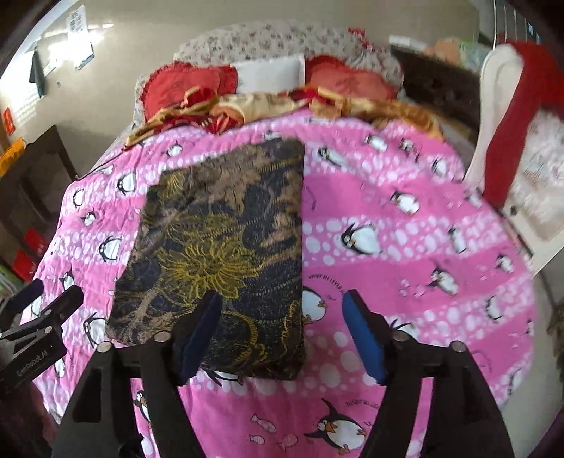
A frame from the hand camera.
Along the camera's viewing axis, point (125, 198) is 32.7 cm out.
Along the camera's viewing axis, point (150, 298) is 19.8 cm out.
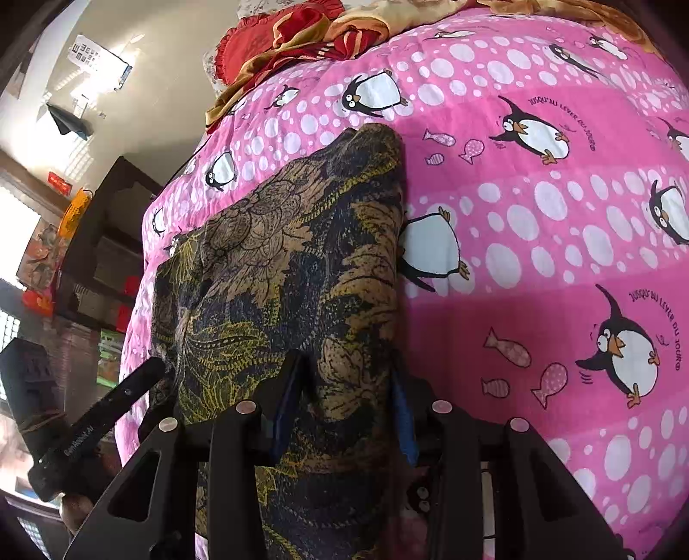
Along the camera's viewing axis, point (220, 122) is 31.5 cm out.
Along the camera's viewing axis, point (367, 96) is 17.7 cm out.
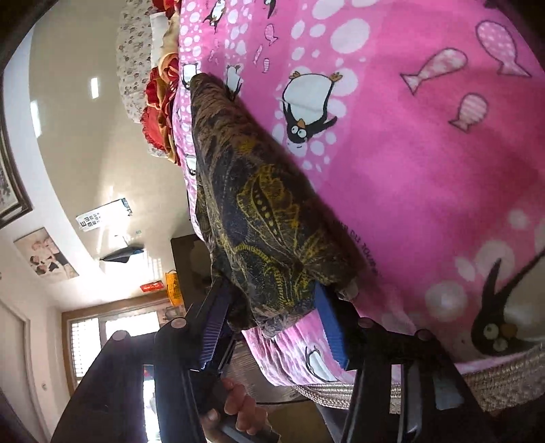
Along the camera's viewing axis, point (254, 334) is 32.4 cm out.
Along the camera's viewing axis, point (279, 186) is 11.8 cm out.
